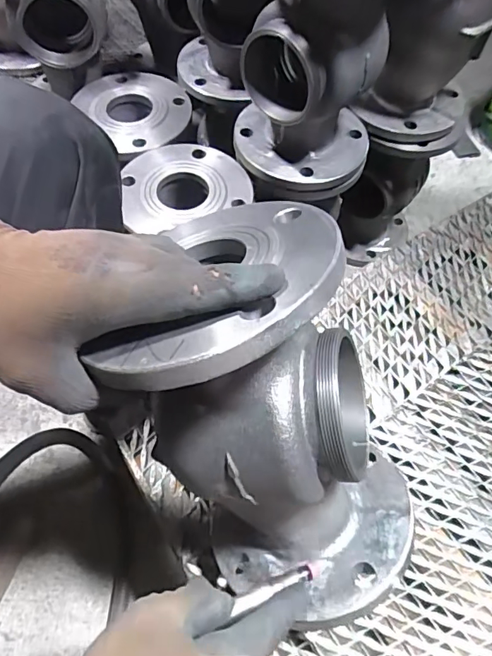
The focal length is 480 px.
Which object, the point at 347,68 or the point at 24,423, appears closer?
the point at 347,68

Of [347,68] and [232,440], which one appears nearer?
[232,440]

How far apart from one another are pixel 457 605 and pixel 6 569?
1.715 ft

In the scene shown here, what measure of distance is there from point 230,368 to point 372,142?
1.766 feet

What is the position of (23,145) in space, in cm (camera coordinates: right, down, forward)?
(-15.4, -12.7, 31.8)

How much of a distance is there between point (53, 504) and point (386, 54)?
0.708m

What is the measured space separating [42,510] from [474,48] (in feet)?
2.668

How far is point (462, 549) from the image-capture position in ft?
1.659

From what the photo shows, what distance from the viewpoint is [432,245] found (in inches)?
26.65

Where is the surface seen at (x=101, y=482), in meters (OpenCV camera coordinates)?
(-0.201, 0.212, 0.678)

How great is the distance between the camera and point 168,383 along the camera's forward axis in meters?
0.237

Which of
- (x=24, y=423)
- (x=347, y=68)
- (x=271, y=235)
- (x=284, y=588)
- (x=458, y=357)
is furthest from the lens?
(x=24, y=423)

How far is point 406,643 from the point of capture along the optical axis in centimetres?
46.2

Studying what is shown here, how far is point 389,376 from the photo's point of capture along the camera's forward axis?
1.911ft

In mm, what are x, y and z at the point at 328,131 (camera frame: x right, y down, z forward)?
(99, -239, 570)

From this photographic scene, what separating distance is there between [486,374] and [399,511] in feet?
0.839

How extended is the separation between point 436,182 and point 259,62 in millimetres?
599

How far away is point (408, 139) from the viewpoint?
656 mm

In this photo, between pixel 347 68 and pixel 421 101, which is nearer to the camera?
pixel 347 68

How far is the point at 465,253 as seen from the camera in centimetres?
67.8

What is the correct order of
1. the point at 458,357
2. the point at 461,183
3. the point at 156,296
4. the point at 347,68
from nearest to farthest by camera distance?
the point at 156,296 < the point at 347,68 < the point at 458,357 < the point at 461,183

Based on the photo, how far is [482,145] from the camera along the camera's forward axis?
110.9 centimetres

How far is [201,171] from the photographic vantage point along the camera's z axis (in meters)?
0.610
